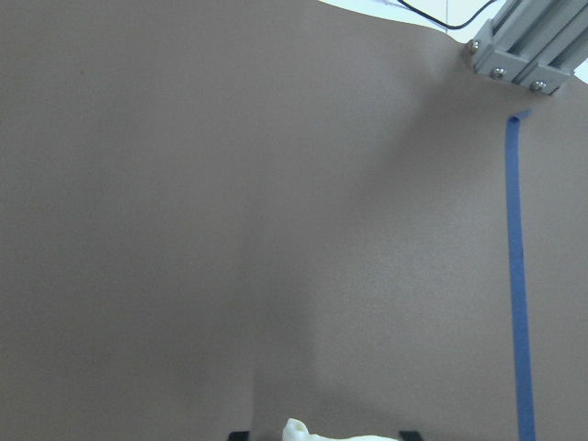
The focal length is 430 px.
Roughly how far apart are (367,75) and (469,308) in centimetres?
16.6

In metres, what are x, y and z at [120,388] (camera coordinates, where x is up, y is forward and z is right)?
(-0.073, 0.189, -0.077)

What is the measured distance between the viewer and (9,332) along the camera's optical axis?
0.618 ft

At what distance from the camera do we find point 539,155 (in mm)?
299

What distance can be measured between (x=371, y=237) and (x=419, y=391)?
0.278ft

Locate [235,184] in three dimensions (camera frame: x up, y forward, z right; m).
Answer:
(0.022, 0.241, -0.033)

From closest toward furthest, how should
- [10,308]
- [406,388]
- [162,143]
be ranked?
[10,308]
[406,388]
[162,143]

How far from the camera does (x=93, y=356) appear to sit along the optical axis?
7.55 inches

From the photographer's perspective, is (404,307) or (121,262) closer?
(121,262)

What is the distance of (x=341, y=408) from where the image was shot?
205 mm

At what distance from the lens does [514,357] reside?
234 mm

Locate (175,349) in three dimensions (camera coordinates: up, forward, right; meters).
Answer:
(-0.059, 0.200, -0.055)

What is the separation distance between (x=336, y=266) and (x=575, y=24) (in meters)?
0.216

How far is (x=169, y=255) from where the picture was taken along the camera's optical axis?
0.217 metres

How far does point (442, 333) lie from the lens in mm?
231

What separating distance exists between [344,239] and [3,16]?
0.792 ft

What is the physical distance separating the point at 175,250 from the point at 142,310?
0.034 metres

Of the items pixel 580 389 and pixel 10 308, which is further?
pixel 580 389

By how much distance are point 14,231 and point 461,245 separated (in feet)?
0.790

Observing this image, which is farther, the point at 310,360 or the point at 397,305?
the point at 397,305

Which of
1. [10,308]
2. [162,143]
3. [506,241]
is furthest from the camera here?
[506,241]

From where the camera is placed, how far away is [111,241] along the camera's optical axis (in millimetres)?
214

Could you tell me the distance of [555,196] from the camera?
28.7 cm
